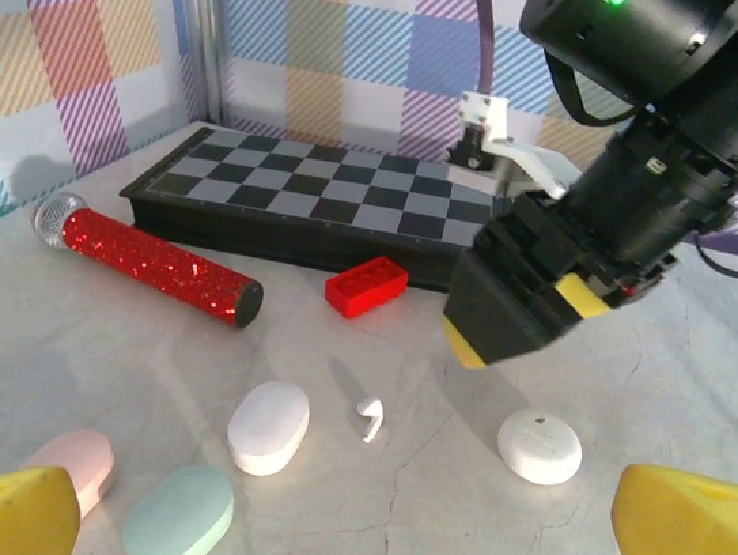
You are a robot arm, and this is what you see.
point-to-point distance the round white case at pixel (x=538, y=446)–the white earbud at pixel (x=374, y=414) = 10 centimeters
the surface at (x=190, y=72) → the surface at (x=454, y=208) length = 48 centimeters
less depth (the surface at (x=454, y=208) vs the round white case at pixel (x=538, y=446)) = The round white case at pixel (x=538, y=446)
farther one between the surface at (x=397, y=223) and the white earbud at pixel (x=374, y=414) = The surface at (x=397, y=223)
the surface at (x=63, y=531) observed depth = 9 centimeters
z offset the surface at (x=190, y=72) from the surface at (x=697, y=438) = 40 centimeters
